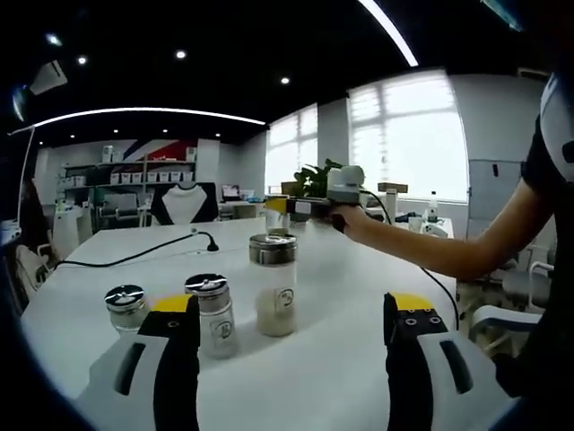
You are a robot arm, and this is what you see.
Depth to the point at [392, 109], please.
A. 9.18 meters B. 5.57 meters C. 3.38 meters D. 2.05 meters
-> D.
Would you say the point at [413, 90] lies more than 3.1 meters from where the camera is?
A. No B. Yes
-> A.
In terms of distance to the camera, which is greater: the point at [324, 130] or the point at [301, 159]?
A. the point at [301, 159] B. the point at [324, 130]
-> A.
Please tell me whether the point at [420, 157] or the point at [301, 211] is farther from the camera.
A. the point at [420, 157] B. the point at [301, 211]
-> A.
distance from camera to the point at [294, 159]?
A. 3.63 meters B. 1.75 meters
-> A.
